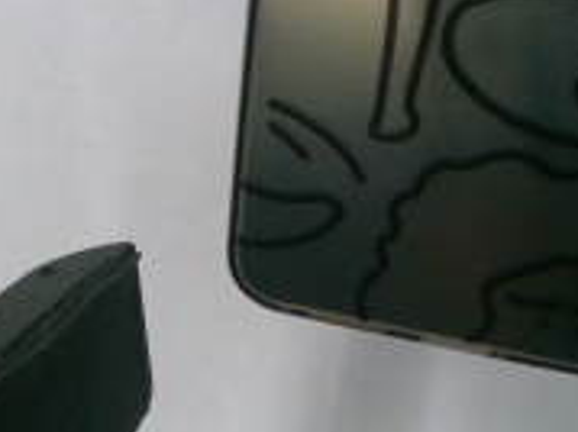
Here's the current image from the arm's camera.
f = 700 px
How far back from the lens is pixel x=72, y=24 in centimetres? 21.9 centimeters.
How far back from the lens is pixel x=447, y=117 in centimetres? 9.8 centimeters.
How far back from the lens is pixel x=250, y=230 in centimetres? 11.3 centimeters.
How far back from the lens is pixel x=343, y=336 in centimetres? 17.9 centimeters.
